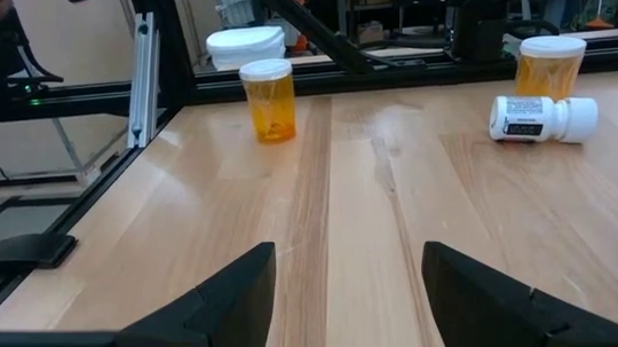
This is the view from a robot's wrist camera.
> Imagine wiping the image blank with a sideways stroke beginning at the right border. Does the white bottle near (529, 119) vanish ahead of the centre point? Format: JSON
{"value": "yes"}
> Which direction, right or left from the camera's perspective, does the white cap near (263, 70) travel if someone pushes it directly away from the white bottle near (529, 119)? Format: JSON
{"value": "left"}
